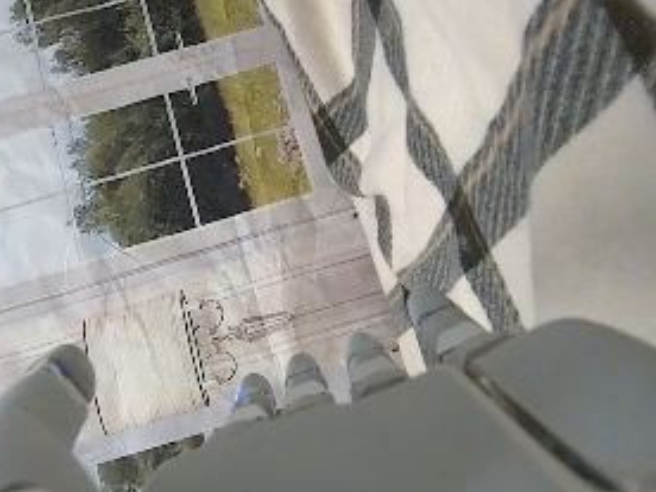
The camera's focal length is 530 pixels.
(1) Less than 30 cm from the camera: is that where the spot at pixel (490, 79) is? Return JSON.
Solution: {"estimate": true}
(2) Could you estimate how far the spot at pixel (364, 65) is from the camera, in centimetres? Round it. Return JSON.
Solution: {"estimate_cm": 42}
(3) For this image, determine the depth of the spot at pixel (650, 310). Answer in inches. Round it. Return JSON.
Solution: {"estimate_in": 7}
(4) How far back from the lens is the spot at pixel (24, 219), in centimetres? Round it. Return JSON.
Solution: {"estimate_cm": 52}
